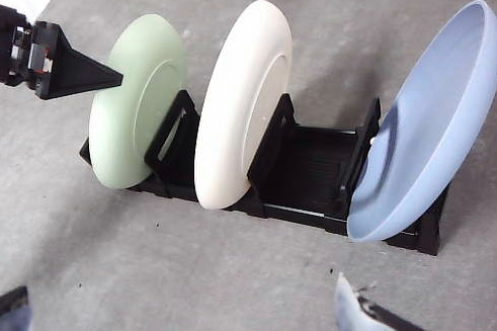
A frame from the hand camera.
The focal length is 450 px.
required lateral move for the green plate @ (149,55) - Left
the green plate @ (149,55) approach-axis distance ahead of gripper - 36.6 centimetres
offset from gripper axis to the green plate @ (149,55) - 3.7 centimetres to the left and 5.3 centimetres up
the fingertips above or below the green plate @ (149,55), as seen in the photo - Below
